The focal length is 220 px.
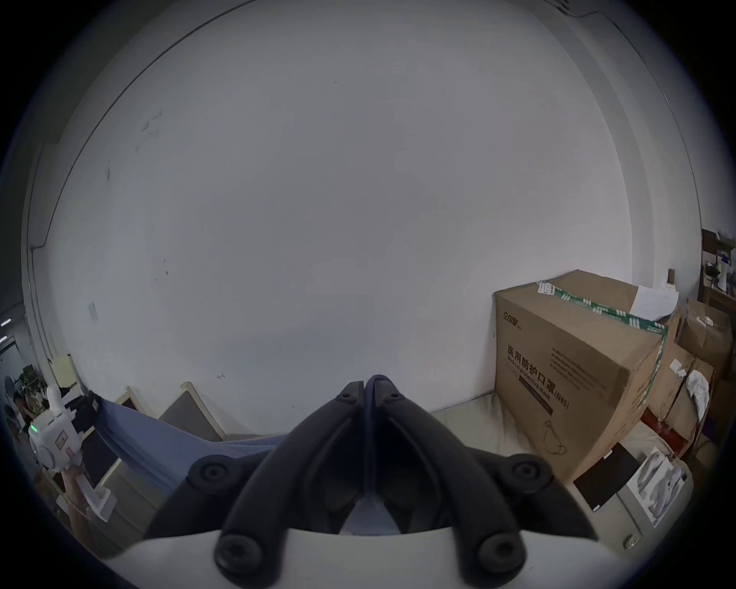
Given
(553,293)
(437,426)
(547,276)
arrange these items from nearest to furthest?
(437,426) → (553,293) → (547,276)

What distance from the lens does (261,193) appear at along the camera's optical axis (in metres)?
0.658

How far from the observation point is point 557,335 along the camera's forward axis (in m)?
0.432

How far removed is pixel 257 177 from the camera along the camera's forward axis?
0.642 m

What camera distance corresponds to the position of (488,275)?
743 mm

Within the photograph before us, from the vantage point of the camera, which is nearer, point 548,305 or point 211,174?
point 548,305

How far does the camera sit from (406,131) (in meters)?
0.612

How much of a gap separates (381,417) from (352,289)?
26.48 inches

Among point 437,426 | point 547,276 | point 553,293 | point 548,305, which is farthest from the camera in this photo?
point 547,276

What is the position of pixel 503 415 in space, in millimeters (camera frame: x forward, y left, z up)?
(712, -571, -508)

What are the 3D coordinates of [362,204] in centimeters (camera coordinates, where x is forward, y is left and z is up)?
(67.9, 1.9, 29.6)

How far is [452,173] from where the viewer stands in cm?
65.0

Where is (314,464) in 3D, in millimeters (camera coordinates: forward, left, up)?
(51, 16, -51)

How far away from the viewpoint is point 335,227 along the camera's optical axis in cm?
69.6

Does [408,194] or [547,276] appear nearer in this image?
[408,194]

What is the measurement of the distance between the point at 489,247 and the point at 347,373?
2.401 ft

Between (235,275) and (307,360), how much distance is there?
432 mm

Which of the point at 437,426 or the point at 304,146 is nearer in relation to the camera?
the point at 437,426

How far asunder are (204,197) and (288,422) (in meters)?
1.064

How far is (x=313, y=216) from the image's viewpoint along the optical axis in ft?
2.249

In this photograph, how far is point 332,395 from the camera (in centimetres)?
85.5

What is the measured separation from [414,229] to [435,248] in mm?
101

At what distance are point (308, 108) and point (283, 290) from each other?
2.262 feet
